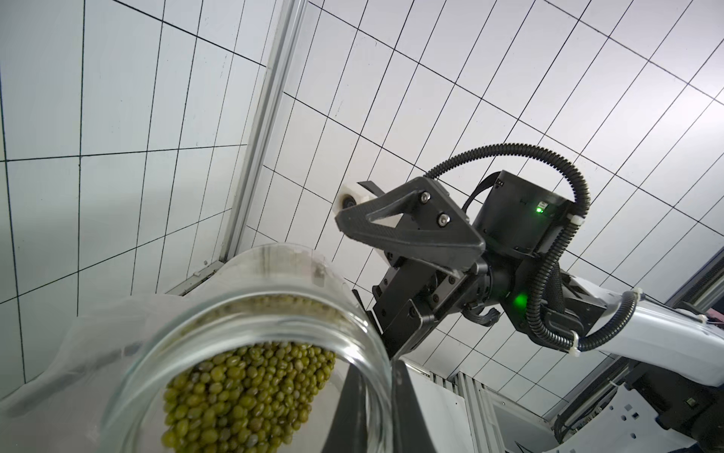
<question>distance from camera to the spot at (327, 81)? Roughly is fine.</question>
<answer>53 cm from the camera.</answer>
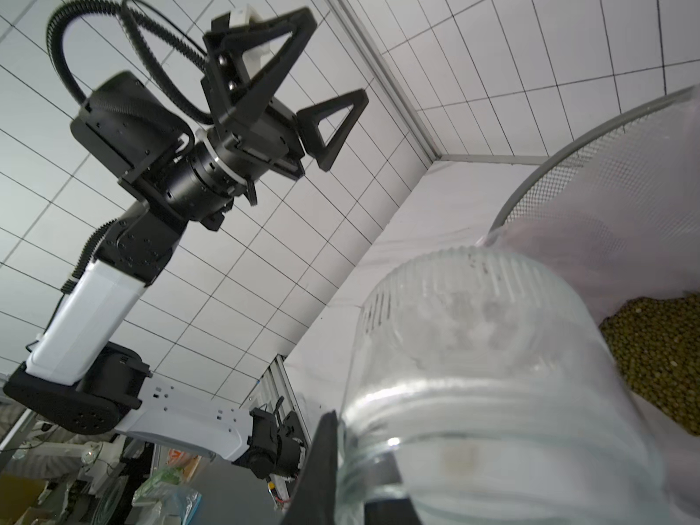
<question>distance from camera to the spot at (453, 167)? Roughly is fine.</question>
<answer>80 cm from the camera.</answer>
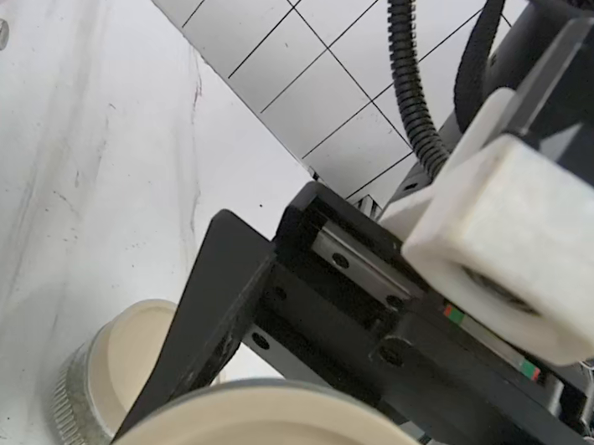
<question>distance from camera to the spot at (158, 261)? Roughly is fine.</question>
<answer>45 cm from the camera.</answer>
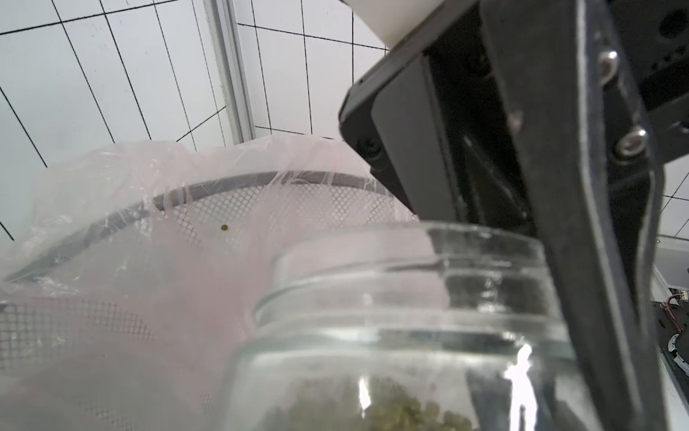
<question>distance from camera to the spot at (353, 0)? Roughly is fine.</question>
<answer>9 cm from the camera.</answer>
